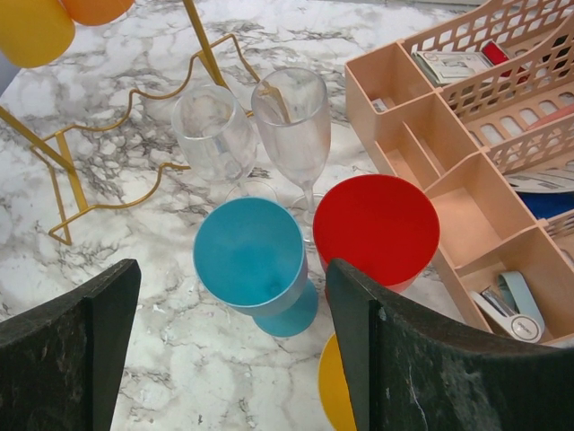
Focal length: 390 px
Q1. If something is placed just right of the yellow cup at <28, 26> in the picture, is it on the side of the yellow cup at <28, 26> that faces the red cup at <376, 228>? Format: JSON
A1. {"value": "yes"}

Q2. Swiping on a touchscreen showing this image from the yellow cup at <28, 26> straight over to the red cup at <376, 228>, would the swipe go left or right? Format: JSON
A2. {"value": "right"}

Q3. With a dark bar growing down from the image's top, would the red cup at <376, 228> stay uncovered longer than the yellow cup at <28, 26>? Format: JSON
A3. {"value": "yes"}

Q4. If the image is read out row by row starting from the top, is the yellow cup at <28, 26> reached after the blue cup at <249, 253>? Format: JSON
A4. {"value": "no"}

